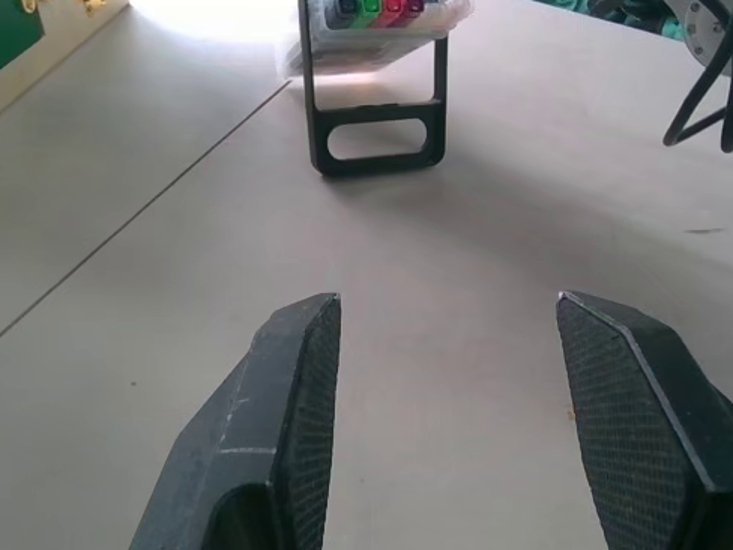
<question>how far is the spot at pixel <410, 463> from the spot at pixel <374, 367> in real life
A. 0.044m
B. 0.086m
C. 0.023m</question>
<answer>A</answer>
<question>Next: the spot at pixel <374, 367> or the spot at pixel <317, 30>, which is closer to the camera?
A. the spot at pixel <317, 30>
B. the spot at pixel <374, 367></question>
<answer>B</answer>
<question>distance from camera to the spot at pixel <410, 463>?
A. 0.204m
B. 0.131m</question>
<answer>A</answer>
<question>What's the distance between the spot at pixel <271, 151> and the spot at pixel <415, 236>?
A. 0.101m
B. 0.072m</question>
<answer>A</answer>
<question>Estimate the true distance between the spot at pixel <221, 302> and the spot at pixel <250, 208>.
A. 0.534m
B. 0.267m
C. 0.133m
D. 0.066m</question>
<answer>D</answer>
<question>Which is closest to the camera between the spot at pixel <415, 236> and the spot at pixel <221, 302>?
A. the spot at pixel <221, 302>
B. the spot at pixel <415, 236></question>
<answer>A</answer>
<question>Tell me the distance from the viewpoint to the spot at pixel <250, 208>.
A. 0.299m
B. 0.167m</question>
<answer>A</answer>
